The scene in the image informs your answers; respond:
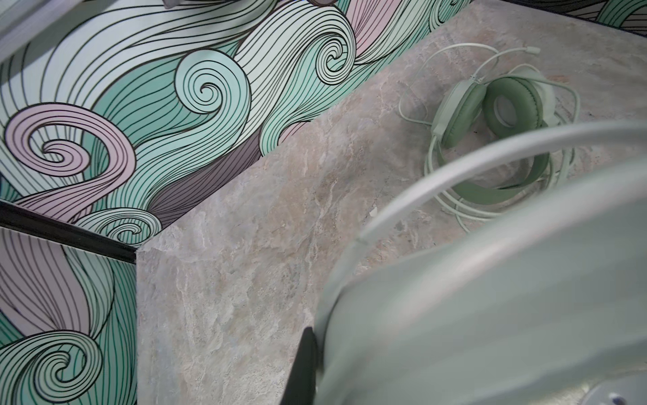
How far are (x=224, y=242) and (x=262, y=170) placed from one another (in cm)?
19.1

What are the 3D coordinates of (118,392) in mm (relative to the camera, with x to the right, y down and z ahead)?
(-407, 348, 458)

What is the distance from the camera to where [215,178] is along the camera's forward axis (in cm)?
61.9

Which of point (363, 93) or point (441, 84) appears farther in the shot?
point (363, 93)

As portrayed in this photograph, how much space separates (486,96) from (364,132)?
229 mm

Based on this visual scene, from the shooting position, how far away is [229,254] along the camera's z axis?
50.8 centimetres

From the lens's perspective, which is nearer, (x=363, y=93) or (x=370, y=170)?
(x=370, y=170)

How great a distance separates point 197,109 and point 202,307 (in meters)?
0.40

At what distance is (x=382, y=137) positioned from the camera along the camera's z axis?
50.3cm

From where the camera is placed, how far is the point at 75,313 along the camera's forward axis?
468mm

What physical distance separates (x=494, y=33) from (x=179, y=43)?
0.68 m

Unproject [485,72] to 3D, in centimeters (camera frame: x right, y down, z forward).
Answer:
(35.7, -27.2, 48.5)

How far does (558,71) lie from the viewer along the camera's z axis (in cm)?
43.0

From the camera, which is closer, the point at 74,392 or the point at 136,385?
the point at 74,392

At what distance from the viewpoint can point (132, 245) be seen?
0.64m

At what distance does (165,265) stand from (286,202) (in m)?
0.34

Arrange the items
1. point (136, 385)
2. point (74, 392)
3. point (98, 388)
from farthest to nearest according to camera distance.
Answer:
point (136, 385) > point (98, 388) > point (74, 392)

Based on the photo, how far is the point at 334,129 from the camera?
56.6 centimetres

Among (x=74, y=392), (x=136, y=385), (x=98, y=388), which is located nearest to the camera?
(x=74, y=392)

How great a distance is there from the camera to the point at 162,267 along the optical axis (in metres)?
0.56

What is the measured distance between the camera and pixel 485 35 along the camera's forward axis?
532mm

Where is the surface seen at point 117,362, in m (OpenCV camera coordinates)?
(-0.432, 0.310, 0.485)

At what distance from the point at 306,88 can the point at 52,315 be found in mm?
689
